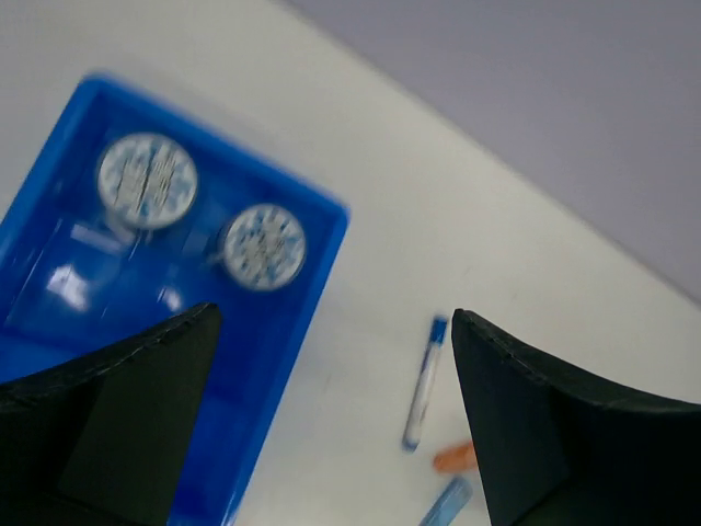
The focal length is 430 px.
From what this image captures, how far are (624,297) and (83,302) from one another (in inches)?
27.42

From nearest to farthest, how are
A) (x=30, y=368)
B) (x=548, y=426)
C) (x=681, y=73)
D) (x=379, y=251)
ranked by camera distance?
1. (x=548, y=426)
2. (x=30, y=368)
3. (x=681, y=73)
4. (x=379, y=251)

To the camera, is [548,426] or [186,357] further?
[186,357]

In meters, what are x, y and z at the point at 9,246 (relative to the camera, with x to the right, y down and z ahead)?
(-0.193, -0.012, 0.241)

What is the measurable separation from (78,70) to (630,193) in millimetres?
566

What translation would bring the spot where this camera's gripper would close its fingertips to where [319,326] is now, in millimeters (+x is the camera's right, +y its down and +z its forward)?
(-24, 41, 269)

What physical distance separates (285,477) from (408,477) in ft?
0.455

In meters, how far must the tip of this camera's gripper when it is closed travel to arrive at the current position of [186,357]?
0.050

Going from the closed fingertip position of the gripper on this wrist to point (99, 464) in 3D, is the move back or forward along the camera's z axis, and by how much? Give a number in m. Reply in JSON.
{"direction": "back", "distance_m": 0.068}

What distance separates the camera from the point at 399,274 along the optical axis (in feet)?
1.514

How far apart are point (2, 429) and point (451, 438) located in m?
0.487

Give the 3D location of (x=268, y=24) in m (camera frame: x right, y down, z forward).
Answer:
(-0.078, -0.230, 0.405)

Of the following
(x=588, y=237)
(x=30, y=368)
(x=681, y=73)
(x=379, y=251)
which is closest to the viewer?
(x=30, y=368)

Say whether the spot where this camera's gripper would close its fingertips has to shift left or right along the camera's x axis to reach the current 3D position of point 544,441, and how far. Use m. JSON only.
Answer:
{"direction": "right", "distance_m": 0.041}

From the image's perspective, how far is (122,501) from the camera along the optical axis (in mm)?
90

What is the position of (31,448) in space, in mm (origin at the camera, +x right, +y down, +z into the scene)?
(-48, 27, 64)

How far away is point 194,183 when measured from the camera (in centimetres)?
30.1

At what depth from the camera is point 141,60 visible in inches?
13.94

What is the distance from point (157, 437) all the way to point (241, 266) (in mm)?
215

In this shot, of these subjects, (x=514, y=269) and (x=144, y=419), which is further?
(x=514, y=269)

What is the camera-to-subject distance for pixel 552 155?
0.476 metres

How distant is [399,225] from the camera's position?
0.464 meters

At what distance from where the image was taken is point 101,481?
0.269ft

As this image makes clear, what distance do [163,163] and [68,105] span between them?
62mm

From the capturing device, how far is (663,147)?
1.338ft

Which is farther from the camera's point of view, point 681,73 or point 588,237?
point 588,237

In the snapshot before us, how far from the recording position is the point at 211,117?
0.378 metres
